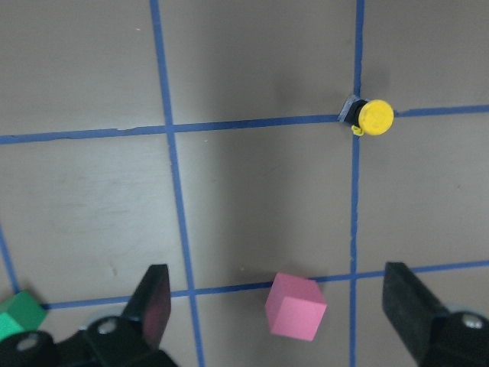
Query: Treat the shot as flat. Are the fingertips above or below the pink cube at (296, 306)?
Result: above
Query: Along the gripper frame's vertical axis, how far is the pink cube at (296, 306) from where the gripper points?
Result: down: 18.2 cm
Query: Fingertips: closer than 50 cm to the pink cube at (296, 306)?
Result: yes
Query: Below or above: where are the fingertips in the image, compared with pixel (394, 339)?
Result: above
